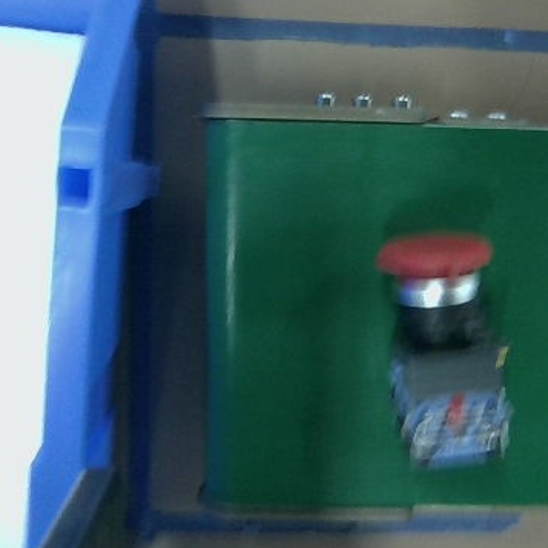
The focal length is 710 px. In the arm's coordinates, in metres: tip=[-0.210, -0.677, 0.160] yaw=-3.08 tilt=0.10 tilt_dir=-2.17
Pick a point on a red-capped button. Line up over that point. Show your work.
Red-capped button: at (422, 255)
Where the gripper would land: (297, 375)
Offset right in the image: about 0.045 m
Offset up in the image: about 0.044 m
Image right, in the arm's axes = (cos(yaw), sin(yaw)) = (cos(-3.08), sin(-3.08)) = (-0.998, -0.062)
Image up, in the arm's axes = (-sin(yaw), cos(yaw)) = (0.062, -0.998)
Move = offset right * image right + offset up * image up = 0.045 * (-0.998, -0.062) + 0.044 * (0.062, -0.998) = (-0.042, -0.047) m
Goal = tip + move = (-0.210, -0.677) + (-0.042, -0.047) = (-0.252, -0.724) m
Distance to move = sqrt((-0.042)^2 + (-0.047)^2) = 0.063 m
Lined up before moving (within 0.02 m)? 0.063 >= 0.02, so no
